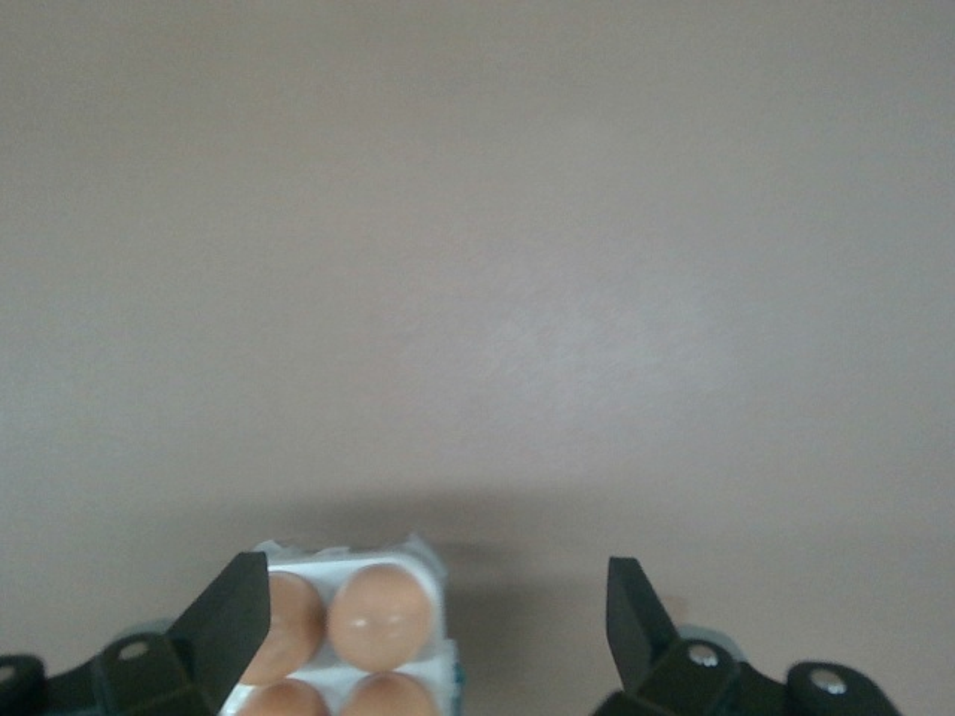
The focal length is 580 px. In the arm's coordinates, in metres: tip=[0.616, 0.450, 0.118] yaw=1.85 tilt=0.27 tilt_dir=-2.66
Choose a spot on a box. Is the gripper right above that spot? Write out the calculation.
Box: at (426, 564)
Going straight down, the gripper lands at: (472, 517)
Offset right in the picture ≈ -0.020 m
Offset up in the picture ≈ -0.018 m
Picture right, in the arm's axes = (cos(yaw), sin(yaw)) = (cos(1.85), sin(1.85)) = (-0.276, 0.961)
Picture up, in the arm's axes = (-sin(yaw), cos(yaw)) = (-0.961, -0.276)
Move = offset right × picture right + offset up × picture up = -0.020 × (-0.276, 0.961) + (-0.018) × (-0.961, -0.276) = (0.023, -0.014) m
New position = tip + move = (0.616, 0.450) + (0.023, -0.014) = (0.639, 0.436) m
Distance to move = √(0.023² + (-0.014)²) = 0.027 m
Lined up (within 0.02 m)? 0.027 ≥ 0.02, so no
